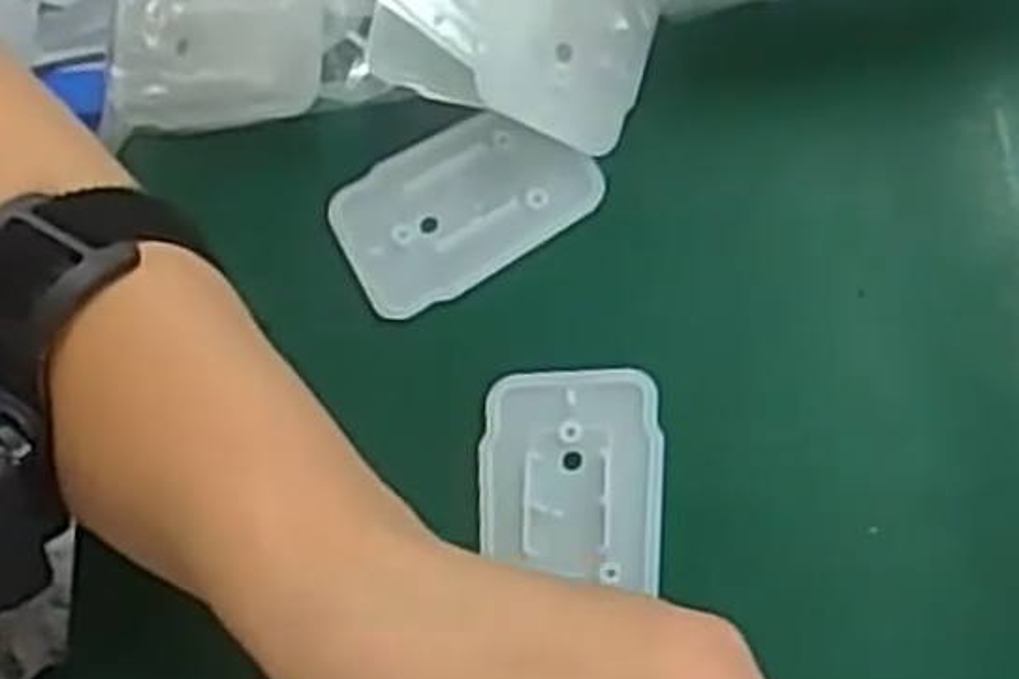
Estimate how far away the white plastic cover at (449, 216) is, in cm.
36.3
